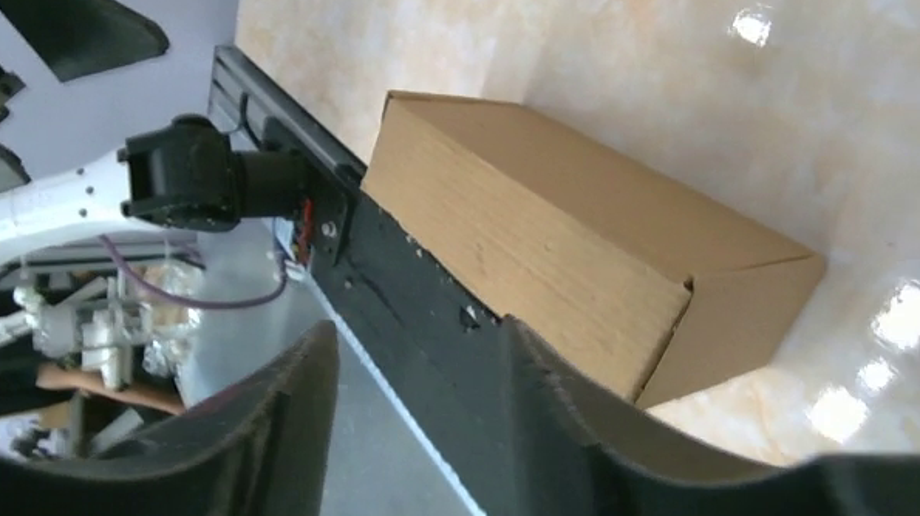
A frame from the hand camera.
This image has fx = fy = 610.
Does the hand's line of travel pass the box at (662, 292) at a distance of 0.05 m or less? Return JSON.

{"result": false}

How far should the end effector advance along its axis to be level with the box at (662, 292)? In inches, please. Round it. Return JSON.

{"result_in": 1}

